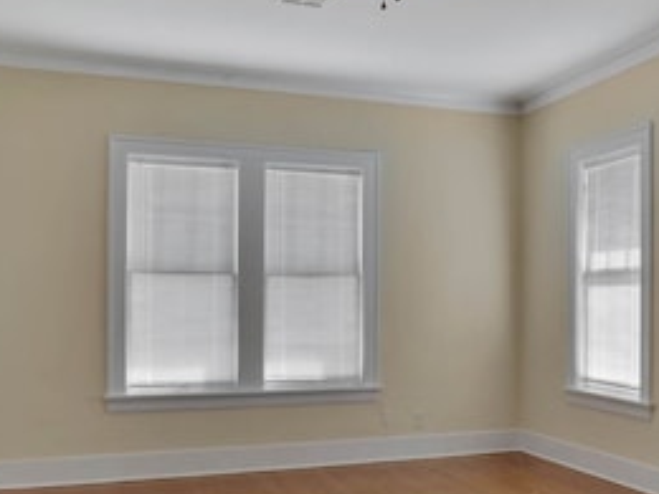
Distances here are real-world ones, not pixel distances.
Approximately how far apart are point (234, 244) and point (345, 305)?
1005 millimetres

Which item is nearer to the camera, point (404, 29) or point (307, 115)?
point (404, 29)

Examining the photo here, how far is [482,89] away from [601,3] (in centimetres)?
212

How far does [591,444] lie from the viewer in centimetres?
605

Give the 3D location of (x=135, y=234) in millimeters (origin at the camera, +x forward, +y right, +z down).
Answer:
(6504, -1387, -76)

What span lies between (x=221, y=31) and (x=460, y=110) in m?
2.37

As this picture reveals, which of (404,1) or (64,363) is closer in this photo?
(404,1)

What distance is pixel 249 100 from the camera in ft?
22.3

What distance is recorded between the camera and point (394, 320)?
6951 millimetres

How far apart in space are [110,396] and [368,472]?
6.40 ft

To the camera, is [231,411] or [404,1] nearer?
[404,1]

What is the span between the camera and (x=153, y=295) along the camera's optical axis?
21.3 ft

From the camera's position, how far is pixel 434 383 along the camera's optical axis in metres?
6.99

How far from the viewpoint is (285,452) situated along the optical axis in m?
6.59

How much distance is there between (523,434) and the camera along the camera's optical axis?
706 centimetres

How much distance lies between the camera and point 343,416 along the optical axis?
677cm

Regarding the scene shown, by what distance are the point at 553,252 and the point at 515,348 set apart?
1.00m

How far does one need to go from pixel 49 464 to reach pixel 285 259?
87.7 inches

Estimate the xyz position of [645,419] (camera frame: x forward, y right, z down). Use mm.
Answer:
(5433, 2134, 1165)

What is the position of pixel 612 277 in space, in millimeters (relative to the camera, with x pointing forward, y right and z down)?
(5969, 2069, 221)

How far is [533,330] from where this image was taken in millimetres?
7021
